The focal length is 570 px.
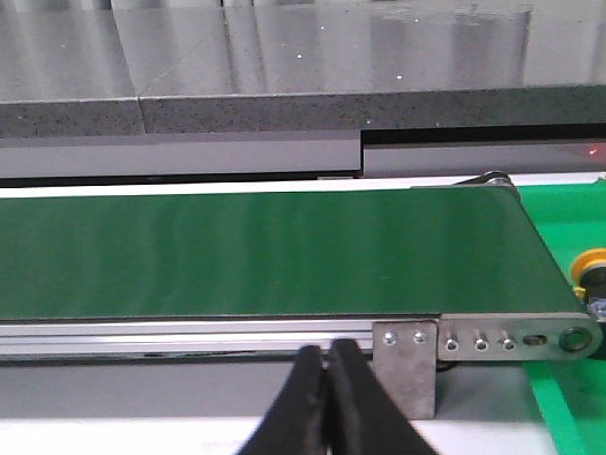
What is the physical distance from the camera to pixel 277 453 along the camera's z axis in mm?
75

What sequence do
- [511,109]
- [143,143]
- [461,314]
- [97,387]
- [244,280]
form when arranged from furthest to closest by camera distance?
[143,143] → [511,109] → [97,387] → [244,280] → [461,314]

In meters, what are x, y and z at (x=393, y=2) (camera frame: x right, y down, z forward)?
(0.168, -0.417, 1.058)

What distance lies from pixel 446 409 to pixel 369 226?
0.123 metres

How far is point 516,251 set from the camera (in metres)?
0.341

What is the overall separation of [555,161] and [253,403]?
42.4 cm

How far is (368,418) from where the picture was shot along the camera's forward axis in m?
0.082

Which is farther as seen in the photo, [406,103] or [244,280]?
[406,103]

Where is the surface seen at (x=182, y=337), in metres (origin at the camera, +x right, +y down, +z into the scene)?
(-0.064, 0.059, 0.309)

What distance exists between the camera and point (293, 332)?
303 millimetres

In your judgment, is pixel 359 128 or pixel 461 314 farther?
pixel 359 128

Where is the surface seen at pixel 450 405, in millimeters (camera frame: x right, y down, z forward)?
(86, 104, 329)

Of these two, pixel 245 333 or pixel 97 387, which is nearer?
pixel 245 333

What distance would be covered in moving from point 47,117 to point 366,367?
57.6 centimetres

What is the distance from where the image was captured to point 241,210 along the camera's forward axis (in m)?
0.407

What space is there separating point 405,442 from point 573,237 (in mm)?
451

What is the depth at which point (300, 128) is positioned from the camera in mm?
582

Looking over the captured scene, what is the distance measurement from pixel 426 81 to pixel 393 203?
23.1 centimetres

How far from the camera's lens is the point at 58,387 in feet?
1.195

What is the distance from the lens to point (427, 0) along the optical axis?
42.06 inches

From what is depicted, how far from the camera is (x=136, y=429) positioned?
331 millimetres

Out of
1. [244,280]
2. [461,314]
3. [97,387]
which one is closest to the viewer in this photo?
[461,314]

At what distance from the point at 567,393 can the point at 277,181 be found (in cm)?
37.4
